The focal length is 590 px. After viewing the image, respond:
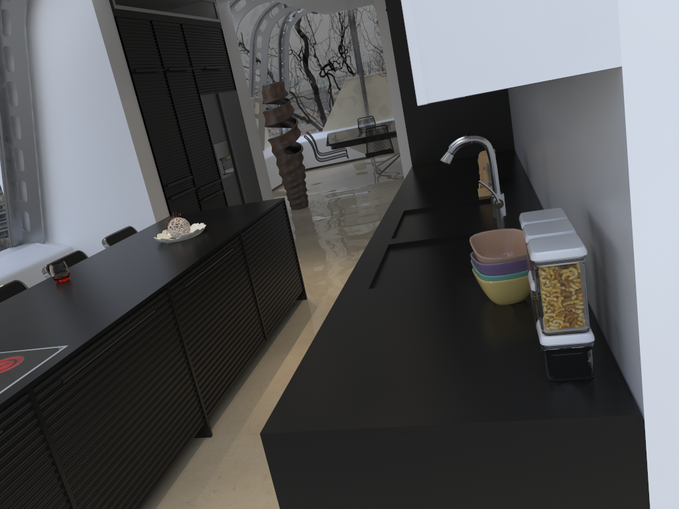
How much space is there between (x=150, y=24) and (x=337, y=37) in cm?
708

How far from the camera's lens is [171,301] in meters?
2.83

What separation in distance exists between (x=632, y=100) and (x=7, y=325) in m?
2.66

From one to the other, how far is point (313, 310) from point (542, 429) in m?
3.37

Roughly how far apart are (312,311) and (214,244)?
1293mm

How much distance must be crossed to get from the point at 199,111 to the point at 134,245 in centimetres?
297

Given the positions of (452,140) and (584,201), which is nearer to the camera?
(584,201)

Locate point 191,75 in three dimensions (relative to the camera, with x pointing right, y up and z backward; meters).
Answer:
(-1.60, 1.94, -6.37)

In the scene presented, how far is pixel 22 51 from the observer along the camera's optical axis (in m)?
5.09

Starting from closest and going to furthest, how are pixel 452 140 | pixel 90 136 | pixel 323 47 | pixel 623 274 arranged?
pixel 623 274 < pixel 452 140 < pixel 90 136 < pixel 323 47

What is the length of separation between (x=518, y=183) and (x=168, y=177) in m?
3.55

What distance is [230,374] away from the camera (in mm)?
3353

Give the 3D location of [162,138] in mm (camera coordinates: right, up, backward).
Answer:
(-1708, 1125, -5682)

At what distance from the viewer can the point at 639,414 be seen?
3.87 feet

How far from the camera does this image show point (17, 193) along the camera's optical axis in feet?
18.2

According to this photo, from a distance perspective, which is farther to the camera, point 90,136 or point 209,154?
point 209,154

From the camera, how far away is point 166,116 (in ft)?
19.0

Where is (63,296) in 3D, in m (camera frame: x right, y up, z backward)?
(-1.39, -0.21, -2.96)

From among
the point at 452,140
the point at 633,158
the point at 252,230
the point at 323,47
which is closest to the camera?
the point at 633,158

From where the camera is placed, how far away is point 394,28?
14.9 ft

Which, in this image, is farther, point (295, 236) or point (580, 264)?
point (295, 236)

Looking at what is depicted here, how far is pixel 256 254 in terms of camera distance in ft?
12.8

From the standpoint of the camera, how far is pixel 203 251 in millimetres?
3313
